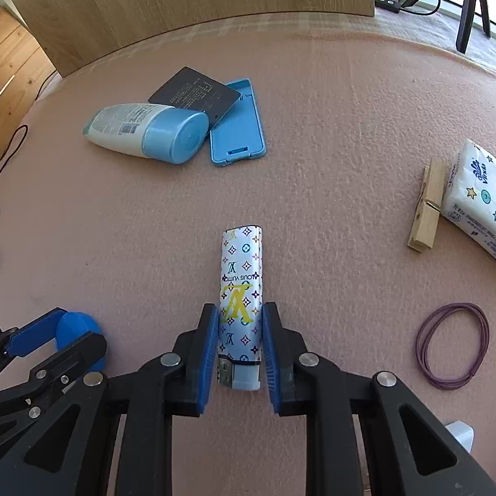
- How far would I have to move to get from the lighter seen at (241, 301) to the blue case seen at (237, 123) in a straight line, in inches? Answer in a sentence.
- The actual distance between the lighter seen at (241, 301) and the blue case seen at (237, 123) is close to 4.7 inches.
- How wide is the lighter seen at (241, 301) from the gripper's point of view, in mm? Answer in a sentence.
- For the lighter seen at (241, 301), the width is 20 millimetres.
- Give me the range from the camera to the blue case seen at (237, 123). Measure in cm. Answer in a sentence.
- The z-distance from the camera to the blue case seen at (237, 123) is 16.2 centimetres.
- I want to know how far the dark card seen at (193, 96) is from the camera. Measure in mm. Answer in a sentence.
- Relative to the camera, the dark card seen at (193, 96) sits at a depth of 178 millimetres.
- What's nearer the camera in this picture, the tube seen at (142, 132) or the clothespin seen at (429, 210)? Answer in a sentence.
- Looking at the tube seen at (142, 132) and the clothespin seen at (429, 210), what sits nearer the lens is the clothespin.
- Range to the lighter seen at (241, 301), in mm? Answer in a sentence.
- The lighter seen at (241, 301) is at a depth of 114 millimetres.
